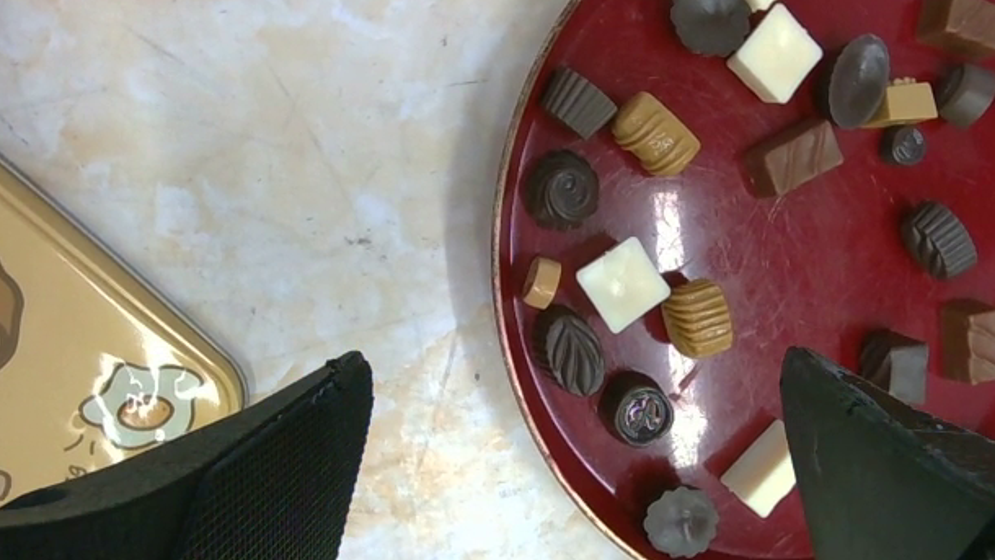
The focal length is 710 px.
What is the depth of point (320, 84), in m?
0.244
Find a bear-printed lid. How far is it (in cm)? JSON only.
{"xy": [43, 369], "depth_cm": 22.0}
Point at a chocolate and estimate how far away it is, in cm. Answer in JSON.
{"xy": [561, 182], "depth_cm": 25.1}
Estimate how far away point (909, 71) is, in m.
0.302
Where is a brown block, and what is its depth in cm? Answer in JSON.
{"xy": [796, 154], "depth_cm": 27.6}
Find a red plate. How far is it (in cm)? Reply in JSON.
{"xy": [801, 255], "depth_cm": 29.8}
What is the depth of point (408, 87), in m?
0.252
